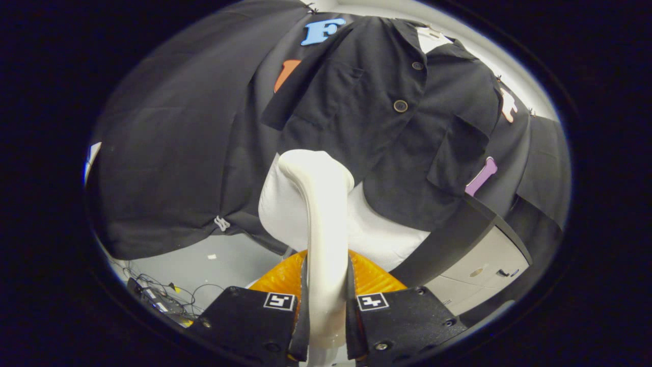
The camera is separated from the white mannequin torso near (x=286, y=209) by thirty centimetres.
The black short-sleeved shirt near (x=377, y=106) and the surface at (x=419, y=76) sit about thirteen centimetres from each other.
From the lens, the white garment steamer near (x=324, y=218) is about twelve centimetres away.
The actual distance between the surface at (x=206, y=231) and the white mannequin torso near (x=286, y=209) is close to one hundred twenty centimetres.
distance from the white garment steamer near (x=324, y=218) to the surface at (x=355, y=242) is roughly twenty centimetres
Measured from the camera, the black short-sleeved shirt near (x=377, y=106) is twenty-three centimetres away.
